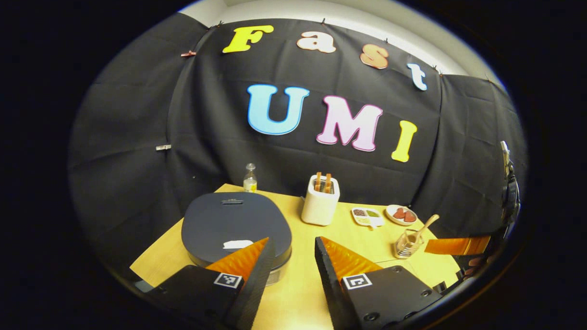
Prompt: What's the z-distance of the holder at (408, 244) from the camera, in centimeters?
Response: Roughly 35.3 centimeters from the viewpoint.

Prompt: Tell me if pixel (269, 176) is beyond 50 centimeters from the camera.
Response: Yes.

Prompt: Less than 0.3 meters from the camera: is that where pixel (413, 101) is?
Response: No.

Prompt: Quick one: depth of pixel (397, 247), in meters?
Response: Maybe 0.395 meters.

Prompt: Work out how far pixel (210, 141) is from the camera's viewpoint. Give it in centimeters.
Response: Somewhere near 81.1 centimeters.

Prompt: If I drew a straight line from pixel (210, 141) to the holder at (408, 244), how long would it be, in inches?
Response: I'd say 43.6 inches.

